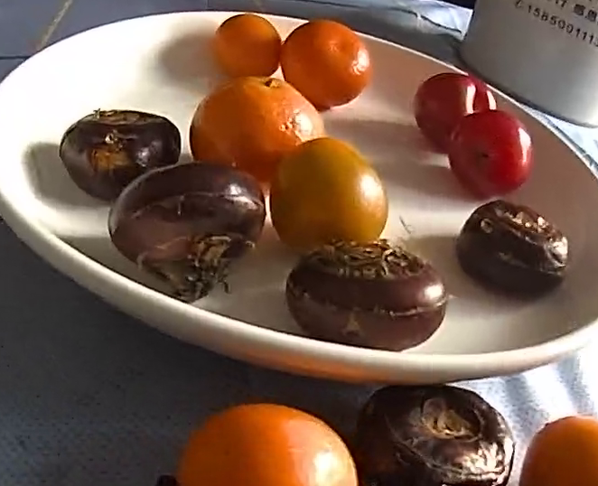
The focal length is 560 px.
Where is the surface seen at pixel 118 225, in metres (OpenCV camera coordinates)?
(-0.046, -0.006, 0.139)

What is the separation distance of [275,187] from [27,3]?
1.188 ft

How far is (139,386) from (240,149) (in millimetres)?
82

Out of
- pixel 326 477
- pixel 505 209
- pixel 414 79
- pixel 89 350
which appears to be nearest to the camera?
pixel 326 477

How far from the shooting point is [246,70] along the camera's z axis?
0.908ft

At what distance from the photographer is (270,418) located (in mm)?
105

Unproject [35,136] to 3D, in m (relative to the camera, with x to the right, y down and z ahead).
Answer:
(-0.096, -0.043, 0.188)

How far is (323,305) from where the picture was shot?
136 millimetres

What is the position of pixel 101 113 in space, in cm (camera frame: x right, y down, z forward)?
(-6.9, -4.9, 18.9)

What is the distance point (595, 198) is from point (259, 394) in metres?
0.17

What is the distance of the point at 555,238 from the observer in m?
0.19

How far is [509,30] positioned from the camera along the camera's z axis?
1.301 feet

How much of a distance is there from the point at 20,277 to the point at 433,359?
0.421 feet

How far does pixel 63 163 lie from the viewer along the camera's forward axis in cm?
18.2

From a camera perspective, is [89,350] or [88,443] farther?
[89,350]

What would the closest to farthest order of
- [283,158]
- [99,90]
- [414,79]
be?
1. [283,158]
2. [99,90]
3. [414,79]

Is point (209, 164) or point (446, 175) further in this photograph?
point (446, 175)

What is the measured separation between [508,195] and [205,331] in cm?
18.7

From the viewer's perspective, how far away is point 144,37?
0.874ft

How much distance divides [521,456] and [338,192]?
0.312 feet

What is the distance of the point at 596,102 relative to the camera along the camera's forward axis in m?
0.40

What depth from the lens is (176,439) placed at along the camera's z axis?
5.16 inches

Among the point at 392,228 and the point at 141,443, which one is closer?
the point at 141,443
